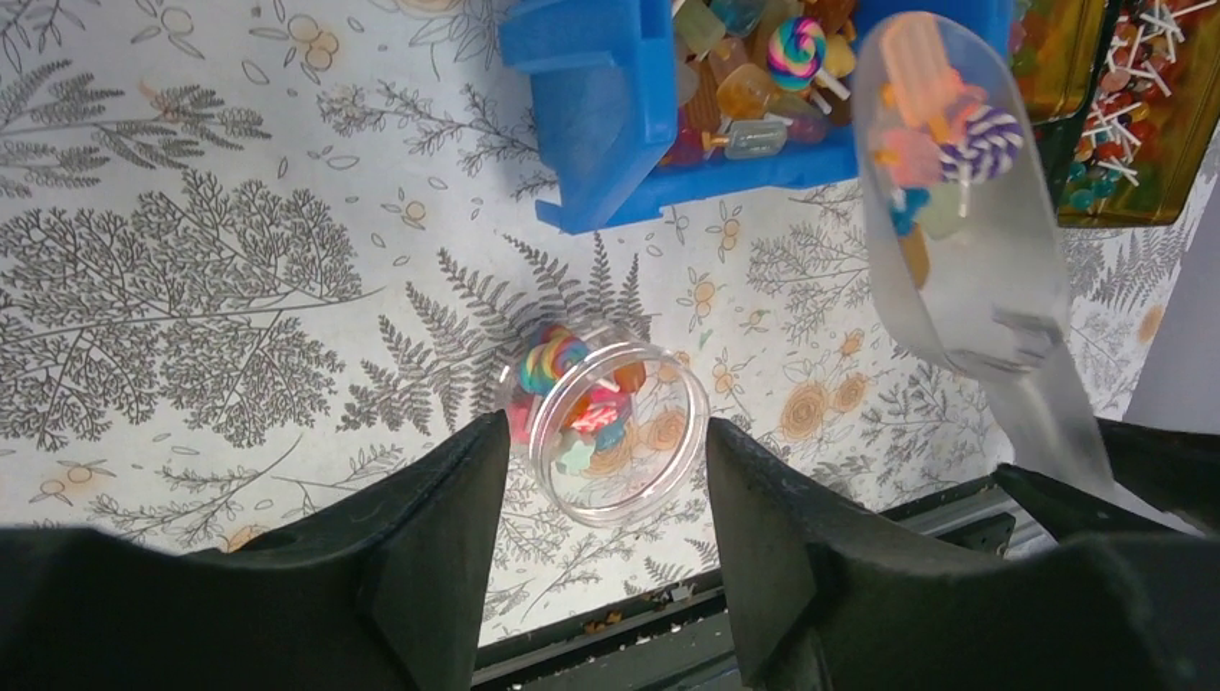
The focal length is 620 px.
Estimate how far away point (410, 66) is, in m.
0.233
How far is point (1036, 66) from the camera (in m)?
0.365
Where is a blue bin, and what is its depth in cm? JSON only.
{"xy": [590, 46], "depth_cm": 16.8}
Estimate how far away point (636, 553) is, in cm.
38.1
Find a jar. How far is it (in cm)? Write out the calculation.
Position in the image: (603, 399)
Edges: (541, 488), (660, 348)
Size in the image = √((660 - 541)² + (488 - 348)²) = 184 px
Actual size ≈ 8.7 cm
Distance = focal length × actual size / size in the image = 620 × 8.7 / 184 = 29.3 cm
